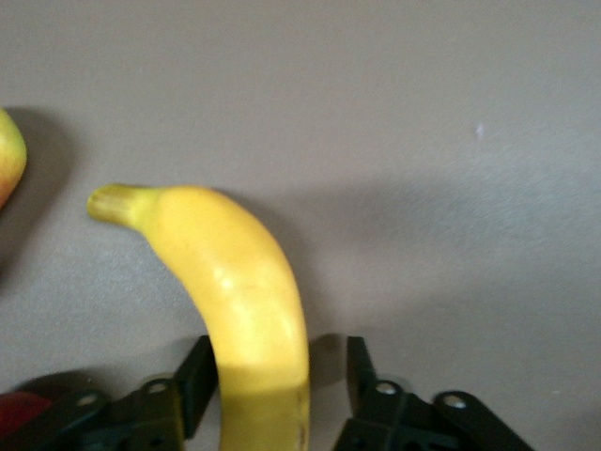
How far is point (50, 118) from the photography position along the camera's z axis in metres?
0.164

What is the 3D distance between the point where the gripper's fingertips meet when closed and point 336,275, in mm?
49

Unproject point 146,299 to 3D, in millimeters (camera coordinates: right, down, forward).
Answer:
(-70, 31, 163)

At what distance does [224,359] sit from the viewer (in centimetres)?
12.6

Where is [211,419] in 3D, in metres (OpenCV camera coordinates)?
(-0.041, 0.085, 0.161)

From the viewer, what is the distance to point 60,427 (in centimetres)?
9.4

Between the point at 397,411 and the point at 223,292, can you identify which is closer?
the point at 397,411

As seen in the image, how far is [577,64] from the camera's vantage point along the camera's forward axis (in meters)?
0.170

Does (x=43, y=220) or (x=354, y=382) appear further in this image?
(x=43, y=220)

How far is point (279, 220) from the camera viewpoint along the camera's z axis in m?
0.165

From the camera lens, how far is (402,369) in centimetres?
16.3

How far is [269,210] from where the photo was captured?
165 millimetres

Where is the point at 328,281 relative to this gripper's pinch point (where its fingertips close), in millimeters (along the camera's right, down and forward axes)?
(21, -39, 0)

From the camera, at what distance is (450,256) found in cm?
16.6

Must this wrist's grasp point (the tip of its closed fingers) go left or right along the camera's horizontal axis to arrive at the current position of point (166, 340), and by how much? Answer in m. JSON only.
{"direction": "left", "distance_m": 0.051}

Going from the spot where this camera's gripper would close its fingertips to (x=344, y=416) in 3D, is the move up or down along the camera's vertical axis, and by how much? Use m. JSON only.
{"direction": "down", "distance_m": 0.022}

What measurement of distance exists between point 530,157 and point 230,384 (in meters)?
0.163

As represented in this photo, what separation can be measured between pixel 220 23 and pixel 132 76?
0.155ft

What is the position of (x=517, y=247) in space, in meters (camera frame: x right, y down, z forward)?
(0.099, 0.008, 0.166)

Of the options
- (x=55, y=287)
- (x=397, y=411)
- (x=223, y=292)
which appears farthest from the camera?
(x=55, y=287)

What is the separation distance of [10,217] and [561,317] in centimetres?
25.4

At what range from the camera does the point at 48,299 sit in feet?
0.531

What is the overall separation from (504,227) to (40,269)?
0.212 metres

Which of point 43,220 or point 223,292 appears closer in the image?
point 223,292

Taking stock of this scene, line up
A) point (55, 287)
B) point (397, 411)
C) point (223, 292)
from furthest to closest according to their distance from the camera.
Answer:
1. point (55, 287)
2. point (223, 292)
3. point (397, 411)

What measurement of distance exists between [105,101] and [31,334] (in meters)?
0.110

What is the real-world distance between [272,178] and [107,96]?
0.277ft
